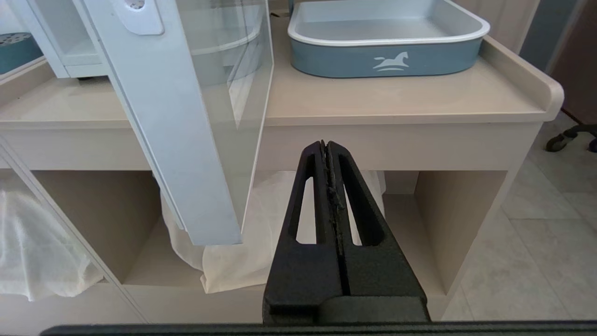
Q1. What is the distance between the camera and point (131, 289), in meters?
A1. Approx. 0.789 m.

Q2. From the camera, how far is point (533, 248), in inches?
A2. Approx. 49.1 in.

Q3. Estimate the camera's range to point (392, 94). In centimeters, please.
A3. Approx. 45.2 cm.

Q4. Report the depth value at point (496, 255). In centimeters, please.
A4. Approx. 122.6 cm.

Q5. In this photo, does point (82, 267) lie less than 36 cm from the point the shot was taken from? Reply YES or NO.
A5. NO.

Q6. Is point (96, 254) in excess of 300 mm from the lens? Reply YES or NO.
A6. YES.

